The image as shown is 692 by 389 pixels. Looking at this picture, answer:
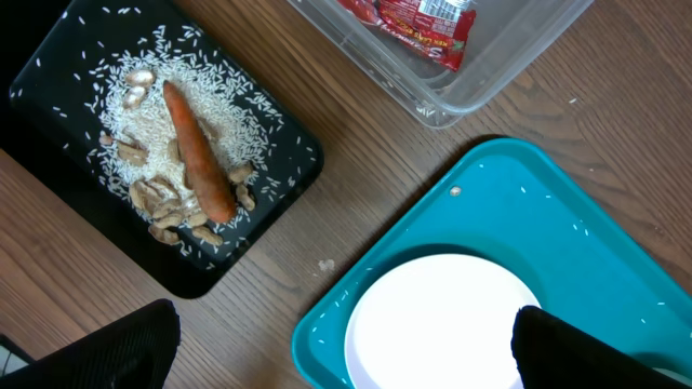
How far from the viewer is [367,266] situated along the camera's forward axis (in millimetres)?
328

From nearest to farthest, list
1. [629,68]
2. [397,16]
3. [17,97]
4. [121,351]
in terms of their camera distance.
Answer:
[121,351] < [397,16] < [629,68] < [17,97]

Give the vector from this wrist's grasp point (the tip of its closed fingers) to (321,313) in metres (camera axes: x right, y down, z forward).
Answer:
(-0.024, 0.081, 0.245)

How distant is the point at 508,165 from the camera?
0.31 metres

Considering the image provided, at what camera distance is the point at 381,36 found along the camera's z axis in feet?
0.97

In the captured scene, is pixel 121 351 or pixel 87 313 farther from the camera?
pixel 87 313

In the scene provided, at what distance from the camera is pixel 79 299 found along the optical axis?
35.2 cm

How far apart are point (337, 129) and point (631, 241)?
0.28 meters

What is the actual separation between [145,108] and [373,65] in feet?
0.67

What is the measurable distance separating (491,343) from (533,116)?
0.21 metres

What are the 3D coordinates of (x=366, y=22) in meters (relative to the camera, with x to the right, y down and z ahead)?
(0.015, -0.142, 0.286)

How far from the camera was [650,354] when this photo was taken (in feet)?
1.10

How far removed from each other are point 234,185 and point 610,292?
0.36 meters

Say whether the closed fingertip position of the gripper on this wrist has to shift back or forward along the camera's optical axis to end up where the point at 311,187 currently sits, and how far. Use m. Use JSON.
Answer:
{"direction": "forward", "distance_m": 0.228}

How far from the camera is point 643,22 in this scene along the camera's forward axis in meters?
0.29

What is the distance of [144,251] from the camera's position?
1.046 feet

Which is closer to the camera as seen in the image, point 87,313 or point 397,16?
point 397,16

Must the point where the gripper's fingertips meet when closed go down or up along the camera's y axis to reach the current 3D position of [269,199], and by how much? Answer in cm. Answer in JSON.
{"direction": "up", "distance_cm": 3.0}

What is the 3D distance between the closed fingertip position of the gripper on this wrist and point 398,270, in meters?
0.23

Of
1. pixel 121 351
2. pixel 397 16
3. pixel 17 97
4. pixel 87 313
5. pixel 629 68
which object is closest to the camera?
pixel 121 351

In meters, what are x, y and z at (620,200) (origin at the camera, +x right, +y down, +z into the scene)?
(0.247, 0.004, 0.315)

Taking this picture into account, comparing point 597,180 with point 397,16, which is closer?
point 397,16

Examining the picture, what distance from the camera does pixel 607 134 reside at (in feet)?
1.00

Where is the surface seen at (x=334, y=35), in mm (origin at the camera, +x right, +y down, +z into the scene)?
(-11, -136, 297)

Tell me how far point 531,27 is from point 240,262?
1.089 feet

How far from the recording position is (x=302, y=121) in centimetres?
31.3
